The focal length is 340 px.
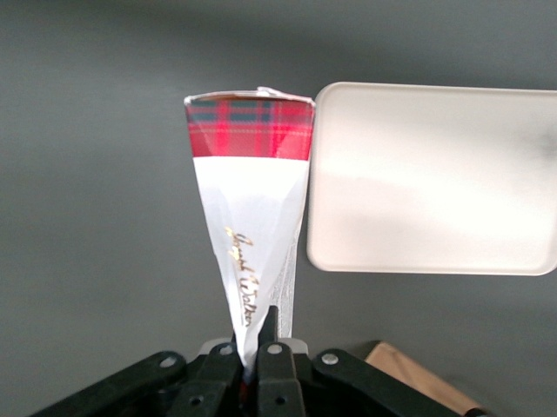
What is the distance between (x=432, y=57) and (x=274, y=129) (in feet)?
1.424

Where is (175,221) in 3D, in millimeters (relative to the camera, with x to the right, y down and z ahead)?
(-154, 12, 492)

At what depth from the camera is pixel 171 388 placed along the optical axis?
0.339 ft

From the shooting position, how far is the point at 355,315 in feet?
1.714

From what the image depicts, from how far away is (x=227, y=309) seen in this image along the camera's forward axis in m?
0.520

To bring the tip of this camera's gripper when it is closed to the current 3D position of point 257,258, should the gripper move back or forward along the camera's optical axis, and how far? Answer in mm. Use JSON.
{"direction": "back", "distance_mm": 44}

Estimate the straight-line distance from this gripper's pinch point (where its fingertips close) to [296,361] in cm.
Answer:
5.0

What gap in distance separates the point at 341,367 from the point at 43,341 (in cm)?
60.1

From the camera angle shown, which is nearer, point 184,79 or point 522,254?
point 184,79

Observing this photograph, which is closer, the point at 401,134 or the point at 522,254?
the point at 401,134

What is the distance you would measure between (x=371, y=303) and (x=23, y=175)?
544 millimetres

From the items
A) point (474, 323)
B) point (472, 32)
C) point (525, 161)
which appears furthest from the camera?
point (474, 323)

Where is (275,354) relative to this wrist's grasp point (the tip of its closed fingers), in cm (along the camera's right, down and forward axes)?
(1.0, -0.5, -5.0)

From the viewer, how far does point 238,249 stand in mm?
118

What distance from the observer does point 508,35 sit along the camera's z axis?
0.448m

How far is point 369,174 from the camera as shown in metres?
0.479

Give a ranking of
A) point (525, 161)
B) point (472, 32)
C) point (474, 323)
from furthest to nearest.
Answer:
point (474, 323)
point (525, 161)
point (472, 32)

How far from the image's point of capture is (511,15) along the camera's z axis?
44.3 cm

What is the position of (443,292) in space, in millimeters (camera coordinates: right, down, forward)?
(249, 122, 515)

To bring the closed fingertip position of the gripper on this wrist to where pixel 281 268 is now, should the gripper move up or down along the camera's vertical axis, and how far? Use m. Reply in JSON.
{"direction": "up", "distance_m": 0.032}

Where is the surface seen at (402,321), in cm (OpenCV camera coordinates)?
(18.9, 16.9, 52.4)

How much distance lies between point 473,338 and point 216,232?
55.8 cm

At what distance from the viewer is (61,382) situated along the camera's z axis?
54.4cm

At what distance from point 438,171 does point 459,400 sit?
329 millimetres

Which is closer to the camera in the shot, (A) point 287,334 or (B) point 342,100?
(B) point 342,100

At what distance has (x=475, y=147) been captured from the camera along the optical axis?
0.474 metres

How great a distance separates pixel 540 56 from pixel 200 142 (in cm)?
53.6
